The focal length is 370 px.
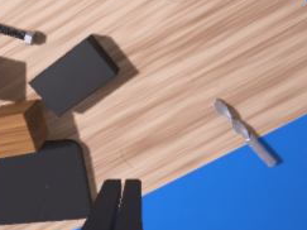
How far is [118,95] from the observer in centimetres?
28.4

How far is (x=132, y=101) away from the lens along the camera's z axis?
0.935 feet

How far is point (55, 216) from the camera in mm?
320

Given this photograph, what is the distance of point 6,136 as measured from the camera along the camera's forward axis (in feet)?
0.875

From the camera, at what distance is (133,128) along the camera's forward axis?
294 millimetres

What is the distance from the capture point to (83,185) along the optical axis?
0.307 m

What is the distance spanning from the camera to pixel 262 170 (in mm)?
304
